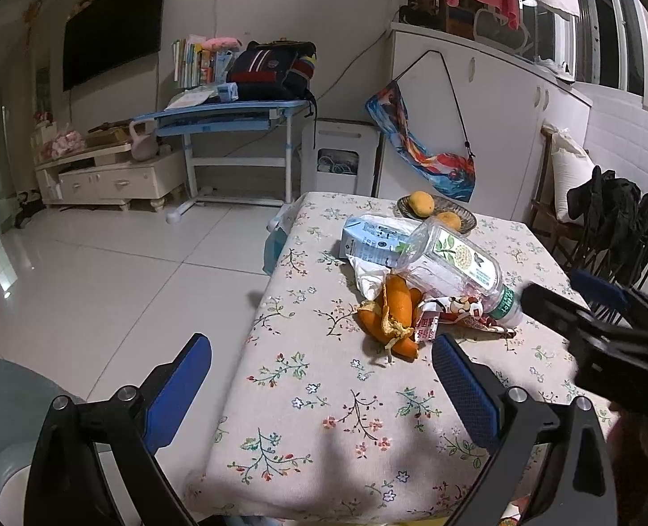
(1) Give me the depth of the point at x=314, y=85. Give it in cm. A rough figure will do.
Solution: 122
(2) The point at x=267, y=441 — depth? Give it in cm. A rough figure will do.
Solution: 16
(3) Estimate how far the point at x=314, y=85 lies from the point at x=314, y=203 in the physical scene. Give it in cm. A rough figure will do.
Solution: 110
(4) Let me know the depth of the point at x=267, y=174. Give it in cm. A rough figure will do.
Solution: 148
